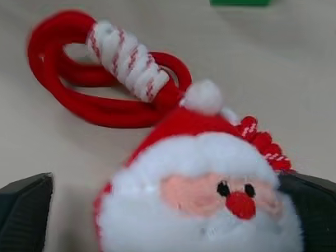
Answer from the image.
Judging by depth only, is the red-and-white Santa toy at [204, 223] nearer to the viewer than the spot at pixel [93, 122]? yes
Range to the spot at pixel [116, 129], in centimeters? approximately 12.4 cm
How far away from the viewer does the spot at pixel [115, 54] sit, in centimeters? approximately 11.2 cm
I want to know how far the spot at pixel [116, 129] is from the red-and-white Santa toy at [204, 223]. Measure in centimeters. approximately 5.9 cm
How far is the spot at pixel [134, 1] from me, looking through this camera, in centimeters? approximately 17.0 cm
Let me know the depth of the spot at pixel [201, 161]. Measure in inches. approximately 3.5 in
